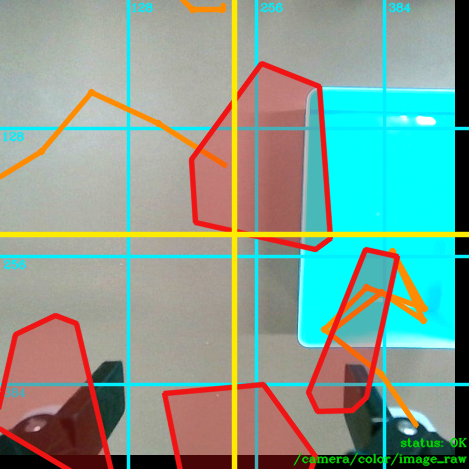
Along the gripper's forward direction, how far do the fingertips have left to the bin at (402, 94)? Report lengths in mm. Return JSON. {"answer_mm": 298}
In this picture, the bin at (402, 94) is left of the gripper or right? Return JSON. {"answer": "right"}
